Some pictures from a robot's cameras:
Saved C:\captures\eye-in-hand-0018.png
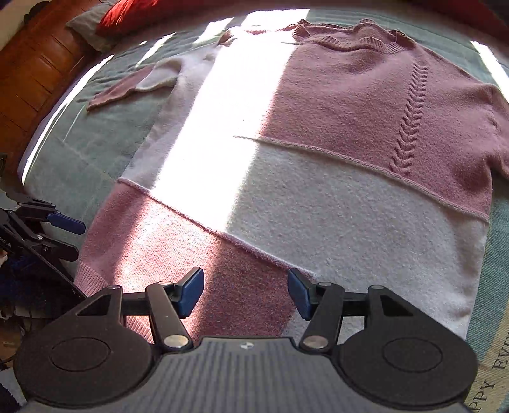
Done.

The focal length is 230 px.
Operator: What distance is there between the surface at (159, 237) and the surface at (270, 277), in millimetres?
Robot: approx. 130 millimetres
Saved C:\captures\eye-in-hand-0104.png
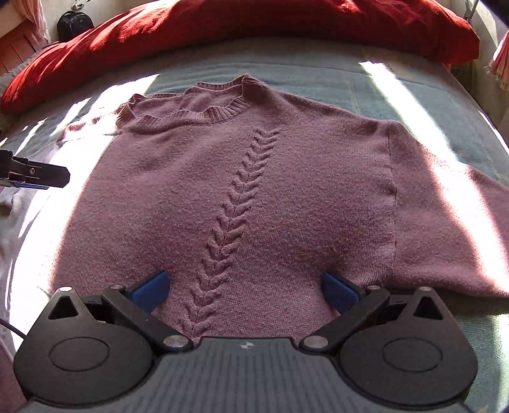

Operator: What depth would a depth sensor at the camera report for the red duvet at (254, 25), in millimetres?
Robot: approx. 370 millimetres
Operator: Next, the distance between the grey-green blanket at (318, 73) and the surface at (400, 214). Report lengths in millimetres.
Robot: approx. 252 millimetres
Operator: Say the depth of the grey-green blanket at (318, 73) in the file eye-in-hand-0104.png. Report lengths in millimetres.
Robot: approx. 287 millimetres
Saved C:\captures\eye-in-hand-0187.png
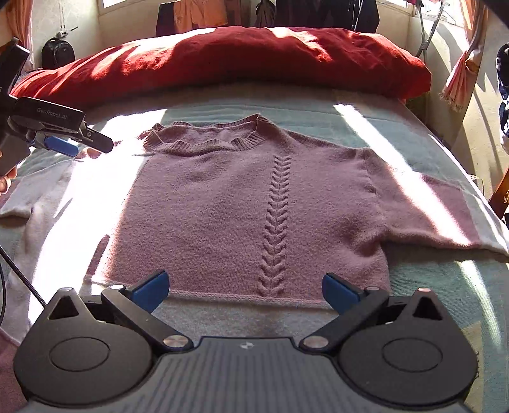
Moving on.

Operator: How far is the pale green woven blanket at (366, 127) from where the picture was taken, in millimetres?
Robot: approx. 389 millimetres
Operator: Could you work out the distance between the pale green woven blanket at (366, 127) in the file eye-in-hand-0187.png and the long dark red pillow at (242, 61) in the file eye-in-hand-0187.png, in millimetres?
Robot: approx. 337 millimetres
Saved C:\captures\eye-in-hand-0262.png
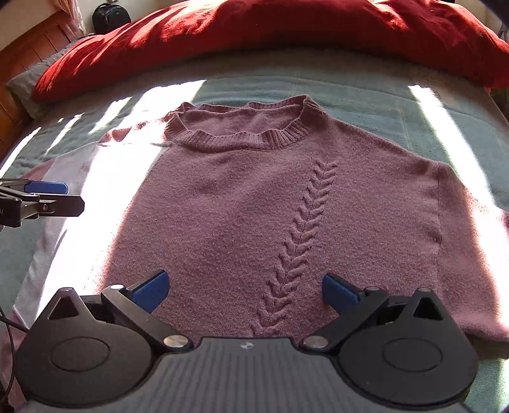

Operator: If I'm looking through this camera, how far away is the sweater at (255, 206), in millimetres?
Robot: approx. 195 millimetres
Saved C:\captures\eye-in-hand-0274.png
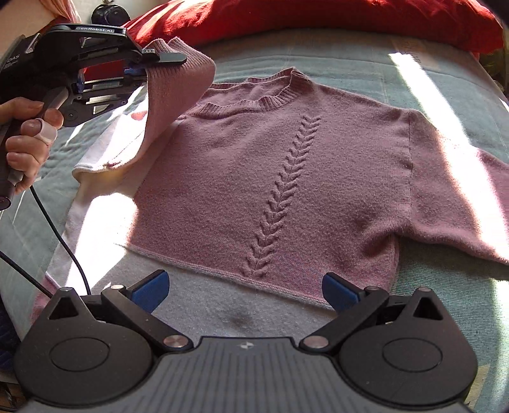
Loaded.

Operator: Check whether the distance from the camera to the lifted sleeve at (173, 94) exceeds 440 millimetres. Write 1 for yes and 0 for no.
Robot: 0
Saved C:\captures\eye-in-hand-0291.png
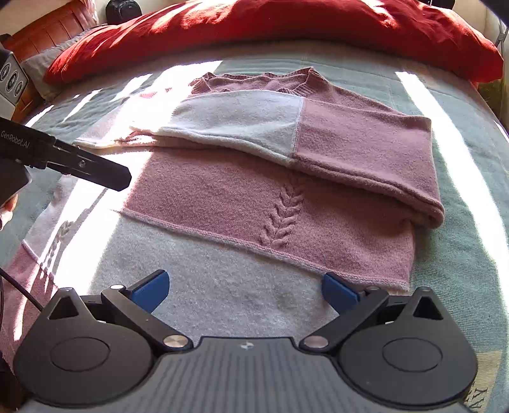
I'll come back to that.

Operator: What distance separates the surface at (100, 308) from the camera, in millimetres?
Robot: approx. 77 millimetres
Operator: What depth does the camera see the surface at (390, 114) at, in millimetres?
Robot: approx. 230 millimetres
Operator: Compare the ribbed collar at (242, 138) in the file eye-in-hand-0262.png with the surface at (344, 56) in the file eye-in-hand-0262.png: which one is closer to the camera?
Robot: the ribbed collar at (242, 138) in the file eye-in-hand-0262.png
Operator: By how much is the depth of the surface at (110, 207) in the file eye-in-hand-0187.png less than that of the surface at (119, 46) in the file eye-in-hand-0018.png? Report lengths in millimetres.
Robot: 513 millimetres
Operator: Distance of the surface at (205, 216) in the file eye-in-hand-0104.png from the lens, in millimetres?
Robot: approx. 167 millimetres
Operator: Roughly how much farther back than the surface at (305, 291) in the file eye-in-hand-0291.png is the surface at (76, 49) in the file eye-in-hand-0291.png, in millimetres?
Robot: approx. 549 millimetres
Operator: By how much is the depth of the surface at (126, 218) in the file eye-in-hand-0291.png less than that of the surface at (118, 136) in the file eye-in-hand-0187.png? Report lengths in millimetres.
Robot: 188 millimetres
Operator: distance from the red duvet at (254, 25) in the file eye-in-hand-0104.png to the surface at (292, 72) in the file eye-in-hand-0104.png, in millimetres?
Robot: approx. 211 millimetres
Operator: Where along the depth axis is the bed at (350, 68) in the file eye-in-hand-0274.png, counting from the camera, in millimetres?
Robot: approx. 295 millimetres
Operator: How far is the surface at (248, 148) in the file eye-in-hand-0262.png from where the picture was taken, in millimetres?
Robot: approx. 229 millimetres
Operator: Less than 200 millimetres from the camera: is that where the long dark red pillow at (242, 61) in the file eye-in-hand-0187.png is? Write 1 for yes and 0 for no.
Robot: 0
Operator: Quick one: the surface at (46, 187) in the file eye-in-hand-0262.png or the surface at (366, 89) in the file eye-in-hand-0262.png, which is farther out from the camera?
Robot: the surface at (366, 89) in the file eye-in-hand-0262.png
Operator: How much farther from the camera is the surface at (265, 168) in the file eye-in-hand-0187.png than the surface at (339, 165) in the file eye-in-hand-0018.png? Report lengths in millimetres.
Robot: 85 millimetres
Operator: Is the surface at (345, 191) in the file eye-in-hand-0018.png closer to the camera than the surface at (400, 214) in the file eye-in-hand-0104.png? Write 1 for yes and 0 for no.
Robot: 0
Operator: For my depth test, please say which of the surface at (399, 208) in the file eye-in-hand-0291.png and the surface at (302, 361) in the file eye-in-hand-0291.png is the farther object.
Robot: the surface at (399, 208) in the file eye-in-hand-0291.png
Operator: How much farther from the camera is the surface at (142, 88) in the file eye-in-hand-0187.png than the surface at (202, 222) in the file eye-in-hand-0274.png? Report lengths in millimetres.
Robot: 303 millimetres
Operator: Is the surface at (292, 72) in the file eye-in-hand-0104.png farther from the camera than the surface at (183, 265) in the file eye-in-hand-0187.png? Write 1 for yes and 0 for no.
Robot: 1
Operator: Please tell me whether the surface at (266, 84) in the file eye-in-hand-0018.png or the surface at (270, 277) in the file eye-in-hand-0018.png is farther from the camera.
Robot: the surface at (266, 84) in the file eye-in-hand-0018.png
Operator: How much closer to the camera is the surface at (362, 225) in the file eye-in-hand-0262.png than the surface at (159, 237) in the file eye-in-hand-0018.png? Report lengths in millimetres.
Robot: 75 millimetres
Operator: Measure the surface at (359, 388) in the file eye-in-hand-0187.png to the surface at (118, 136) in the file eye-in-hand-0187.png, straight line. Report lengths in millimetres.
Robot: approx. 491 millimetres
